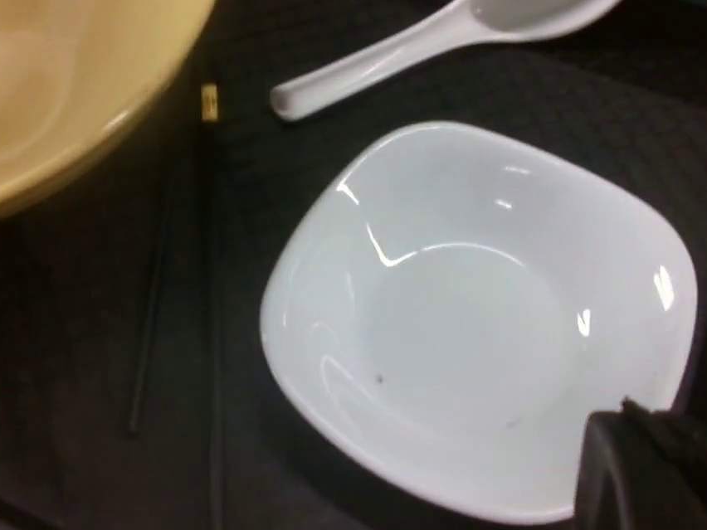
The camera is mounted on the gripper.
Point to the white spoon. (446,26)
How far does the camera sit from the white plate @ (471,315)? about 0.270 m
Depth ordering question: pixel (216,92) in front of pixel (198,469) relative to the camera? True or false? false
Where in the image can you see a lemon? no lemon in view
